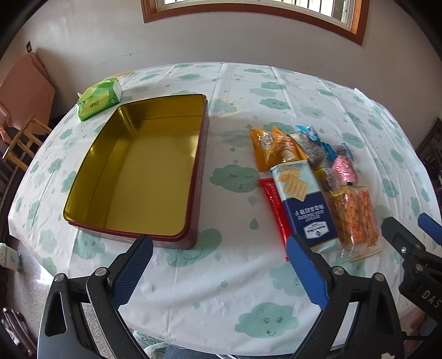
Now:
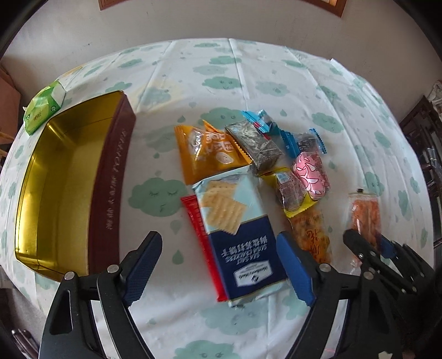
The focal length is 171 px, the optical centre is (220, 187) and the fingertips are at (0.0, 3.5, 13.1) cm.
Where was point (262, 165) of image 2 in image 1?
[314, 161]
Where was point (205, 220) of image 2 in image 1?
[282, 190]
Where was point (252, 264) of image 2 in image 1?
[315, 223]
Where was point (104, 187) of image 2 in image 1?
[200, 163]
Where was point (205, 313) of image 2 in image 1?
[272, 274]
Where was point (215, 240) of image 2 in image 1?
[290, 204]
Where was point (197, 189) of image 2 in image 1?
[275, 170]
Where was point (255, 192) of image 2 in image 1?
[313, 176]
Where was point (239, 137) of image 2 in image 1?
[297, 141]
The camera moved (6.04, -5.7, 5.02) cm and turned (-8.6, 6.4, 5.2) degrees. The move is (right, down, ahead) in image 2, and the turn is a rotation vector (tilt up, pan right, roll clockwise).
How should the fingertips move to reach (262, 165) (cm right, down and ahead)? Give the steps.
Same point in image 1: (314, 161)
Lens distortion: too large to triangulate
Depth: about 16.5 cm
Right of the camera: about 4.2 cm
Down from the camera: about -2.2 cm
Offset = (right, down, depth) - fingertips = (4.2, -2.2, 16.5) - (0.0, 3.5, 13.1) = (4.2, -5.7, 3.4) cm
Is that point where the fingertips would close? no
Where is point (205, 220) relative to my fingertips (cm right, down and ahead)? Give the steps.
Same point in image 1: (282, 190)
Lens distortion: small
Without the rotation = (282, 190) rotated by (8.6, -6.4, -5.2) degrees = (261, 160)
Parallax in y = 160 - 220 = -60 px
Pixels from centre = 160 - 187 = -27 px
Depth = (focal length * move down - pixels from centre * move ahead) / parallax = (171 * (-5.7) - (-27) * 5.02) / (-60) = (-974.7 - (-135.54)) / (-60) = -839.16 / (-60) = 14.0 cm
Right of the camera = (x - centre x) * depth / focal length = (205 - 220) * 14.0 / 171 = -1.2 cm
Down from the camera = (y - centre y) * depth / focal length = (220 - 187) * 14.0 / 171 = 2.7 cm
Offset = (right, down, depth) - fingertips = (-1.2, 2.7, 14.0) - (0.0, 3.5, 13.1) = (-1.2, -0.8, 0.9) cm
Is that point where the fingertips would close? maybe
